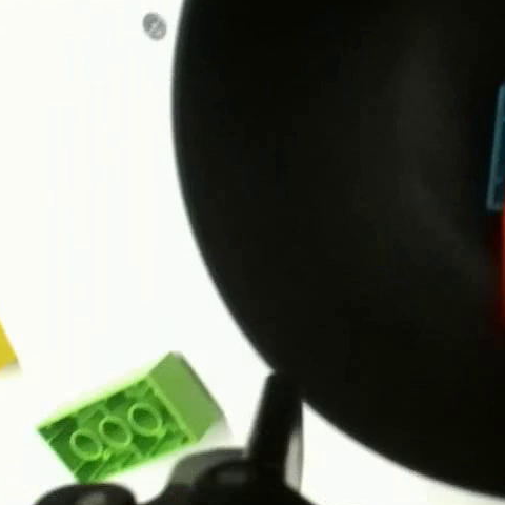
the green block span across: 3 centimeters
